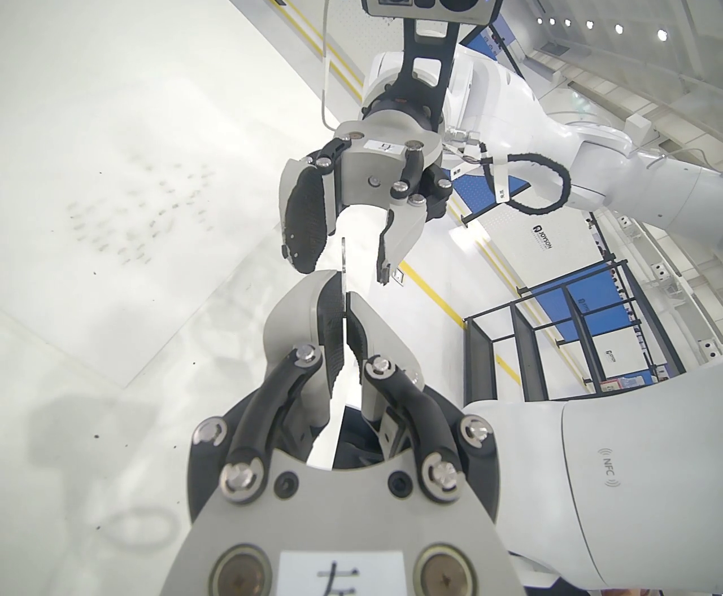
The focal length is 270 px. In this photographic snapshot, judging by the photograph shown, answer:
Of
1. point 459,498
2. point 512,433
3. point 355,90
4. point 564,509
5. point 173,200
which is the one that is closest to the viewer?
point 459,498

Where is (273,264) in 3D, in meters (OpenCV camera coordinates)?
(-0.088, -0.038, 0.306)

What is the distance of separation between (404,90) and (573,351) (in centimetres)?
652.0

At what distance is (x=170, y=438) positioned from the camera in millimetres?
187

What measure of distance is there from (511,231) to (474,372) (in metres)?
2.36

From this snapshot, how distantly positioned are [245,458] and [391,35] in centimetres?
321.2

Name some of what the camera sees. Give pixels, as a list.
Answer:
- thin silver key [343, 263]

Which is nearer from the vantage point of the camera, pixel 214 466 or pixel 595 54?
pixel 214 466

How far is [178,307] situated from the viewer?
0.22 meters

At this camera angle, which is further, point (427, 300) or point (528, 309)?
point (528, 309)

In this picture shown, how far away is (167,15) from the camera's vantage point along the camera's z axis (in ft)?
1.03

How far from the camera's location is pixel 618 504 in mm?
239

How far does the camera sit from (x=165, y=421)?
0.19 metres

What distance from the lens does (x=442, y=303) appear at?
7.815 ft

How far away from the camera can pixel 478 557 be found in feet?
0.17

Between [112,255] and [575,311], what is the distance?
231.7 cm

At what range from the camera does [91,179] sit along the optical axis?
20.0 centimetres

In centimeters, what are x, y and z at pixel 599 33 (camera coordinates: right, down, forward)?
(421.5, -451.3, 392.0)
